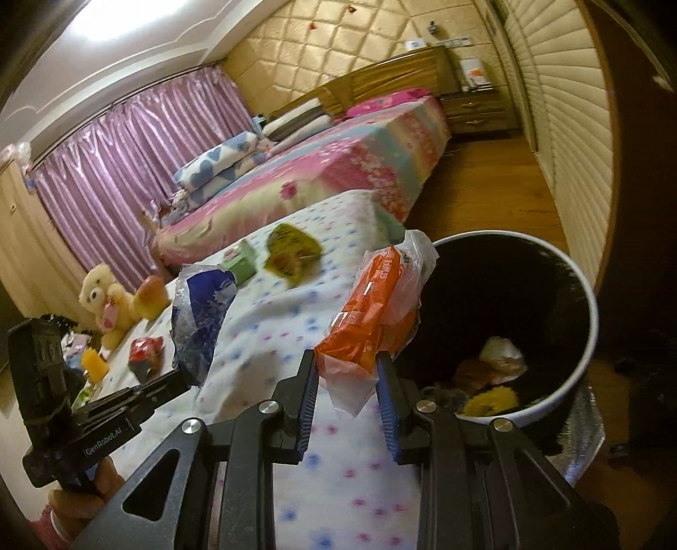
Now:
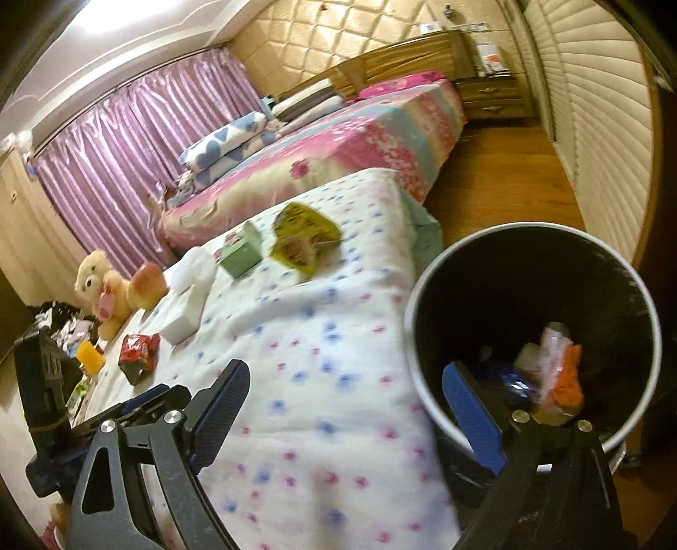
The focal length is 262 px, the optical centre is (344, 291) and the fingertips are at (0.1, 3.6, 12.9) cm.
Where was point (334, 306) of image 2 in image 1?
[315, 305]
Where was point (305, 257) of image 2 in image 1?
[292, 268]
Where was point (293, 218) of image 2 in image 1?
[282, 237]
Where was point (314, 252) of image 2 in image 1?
[299, 264]
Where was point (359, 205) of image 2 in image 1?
[338, 224]
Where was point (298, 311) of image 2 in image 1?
[287, 310]
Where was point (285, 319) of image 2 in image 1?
[277, 317]
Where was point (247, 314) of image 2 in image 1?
[245, 316]
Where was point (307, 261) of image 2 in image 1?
[294, 272]
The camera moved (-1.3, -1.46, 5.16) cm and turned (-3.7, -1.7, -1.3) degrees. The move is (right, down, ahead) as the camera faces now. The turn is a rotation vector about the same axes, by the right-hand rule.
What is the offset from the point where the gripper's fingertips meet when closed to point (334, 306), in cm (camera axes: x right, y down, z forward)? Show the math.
Same point in image 1: (315, 305)
Lens distortion: small
Corrected for the turn = (315, 305) rotated by (3.7, 1.7, 1.3) degrees = (323, 287)
Shift in y = 287 - 306 = -19 px
Pixels from centre = 287 - 291 = -4 px
Depth = (focal length * move down - pixels from centre * move ahead) / shift = (262 * (-1.46) - (-4) * 5.16) / (-19) = (-382.52 - (-20.64)) / (-19) = -361.88 / (-19) = 19.0 cm
Right of the camera = (x - centre x) * depth / focal length = (334 - 344) * 19.0 / 262 = -0.7 cm
Down from the camera = (y - centre y) * depth / focal length = (306 - 291) * 19.0 / 262 = 1.1 cm
From the fingertips = (right, down, depth) - fingertips = (-0.7, 1.1, 19.0) - (0.1, 3.6, 12.9) = (-0.8, -2.5, 6.1) cm
Would closing now pinch that exact spot? no
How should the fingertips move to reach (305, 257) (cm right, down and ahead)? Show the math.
Same point in image 1: (292, 268)
Lens distortion: small
Corrected for the turn = (292, 268) rotated by (3.7, 1.7, 1.3) degrees = (300, 250)
Shift in y = 250 - 257 = -7 px, too small to triangulate
Depth by eye: about 24.1 cm
Right of the camera = (x - centre x) * depth / focal length = (305 - 344) * 24.1 / 262 = -3.6 cm
Down from the camera = (y - centre y) * depth / focal length = (257 - 291) * 24.1 / 262 = -3.1 cm
From the fingertips = (right, down, depth) - fingertips = (-3.6, -3.1, 24.1) - (0.1, 3.6, 12.9) = (-3.7, -6.7, 11.2) cm
Would closing now pinch that exact spot? no
